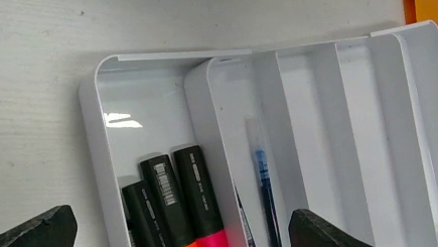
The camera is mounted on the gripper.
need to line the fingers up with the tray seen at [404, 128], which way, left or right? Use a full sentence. In this image, the tray seen at [404, 128] sits on the gripper's right.
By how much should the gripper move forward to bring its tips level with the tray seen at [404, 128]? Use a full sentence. The tray seen at [404, 128] lies ahead of the gripper tips, along the gripper axis, by 0.25 metres.
